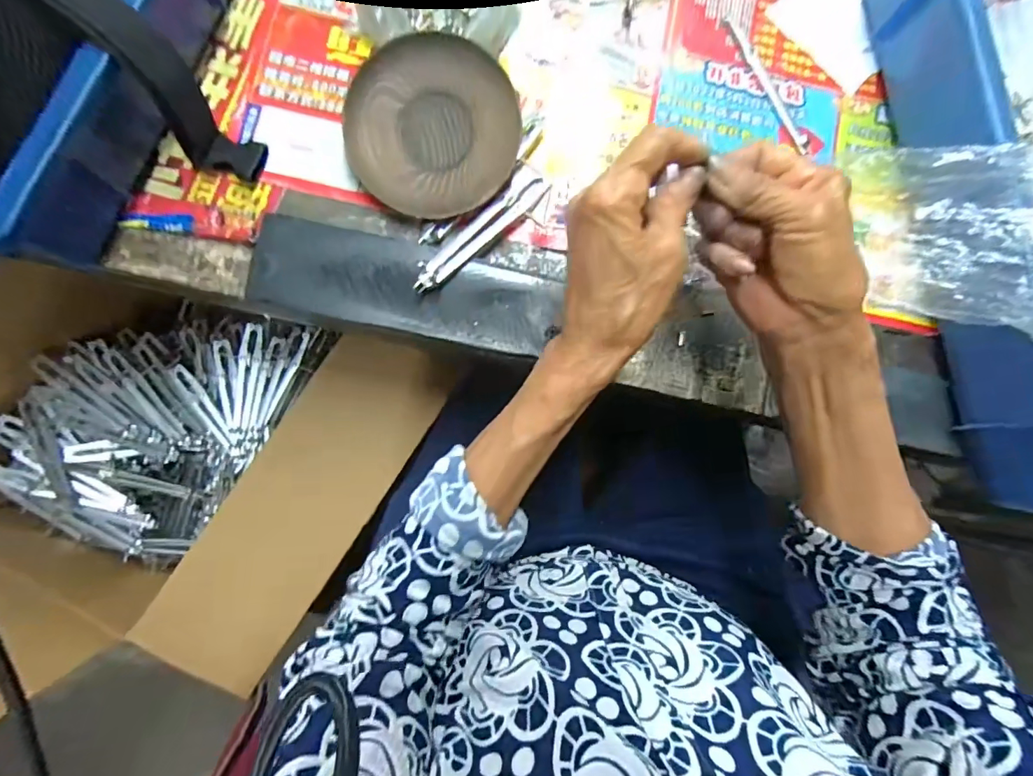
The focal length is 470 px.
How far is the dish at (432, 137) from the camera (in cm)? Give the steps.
Opposite edges: (432, 32), (432, 220)
Actual size across the view ≈ 12.8 cm
Size in pixels = 220 - 32 = 188 px
Depth = focal length · actual size / size in pixels = 470 · 12.8 / 188 = 32.0 cm
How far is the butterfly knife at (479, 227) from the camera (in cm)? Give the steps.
Opposite edges: (539, 172), (419, 293)
Actual size across the view ≈ 11.3 cm
Size in pixels = √((539 - 419)² + (293 - 172)²) = 170 px
Depth = focal length · actual size / size in pixels = 470 · 11.3 / 170 = 31.2 cm
